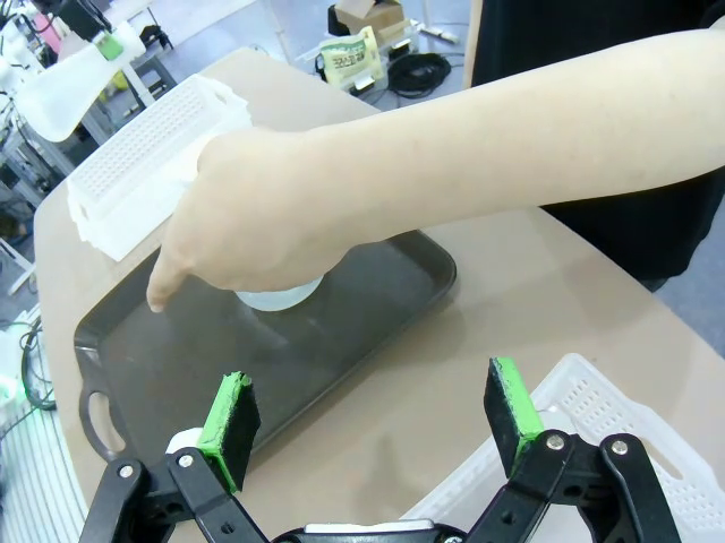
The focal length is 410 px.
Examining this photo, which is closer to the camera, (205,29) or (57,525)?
(57,525)

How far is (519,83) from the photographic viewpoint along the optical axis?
0.16 meters

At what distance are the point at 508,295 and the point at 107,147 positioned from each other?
2.079 ft

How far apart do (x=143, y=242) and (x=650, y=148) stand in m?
0.57

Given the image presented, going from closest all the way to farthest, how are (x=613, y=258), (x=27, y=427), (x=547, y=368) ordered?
(x=547, y=368), (x=613, y=258), (x=27, y=427)

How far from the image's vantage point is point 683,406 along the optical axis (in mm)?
269

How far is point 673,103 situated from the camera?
14.1cm

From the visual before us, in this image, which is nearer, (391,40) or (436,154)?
(436,154)

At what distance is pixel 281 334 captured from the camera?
15.50 inches

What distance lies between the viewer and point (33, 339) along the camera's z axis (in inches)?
26.06

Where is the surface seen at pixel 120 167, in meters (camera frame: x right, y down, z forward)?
(-0.415, -0.197, 0.595)

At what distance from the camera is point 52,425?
22.33 inches

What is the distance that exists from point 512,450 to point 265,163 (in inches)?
5.81

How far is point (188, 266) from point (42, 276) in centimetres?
58.4

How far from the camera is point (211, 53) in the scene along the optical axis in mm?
2835

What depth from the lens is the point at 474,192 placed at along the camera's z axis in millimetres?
170

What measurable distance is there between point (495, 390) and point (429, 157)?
95 millimetres

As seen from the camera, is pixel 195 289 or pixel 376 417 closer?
pixel 376 417

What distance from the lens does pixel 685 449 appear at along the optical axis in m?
0.20

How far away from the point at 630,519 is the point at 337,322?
335 millimetres

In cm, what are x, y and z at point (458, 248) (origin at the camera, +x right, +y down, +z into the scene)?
(9.3, -3.5, 40.1)

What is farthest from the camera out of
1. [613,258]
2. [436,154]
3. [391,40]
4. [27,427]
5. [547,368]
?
[391,40]

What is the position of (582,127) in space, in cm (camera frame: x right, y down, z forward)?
(9.5, -6.8, 15.2)
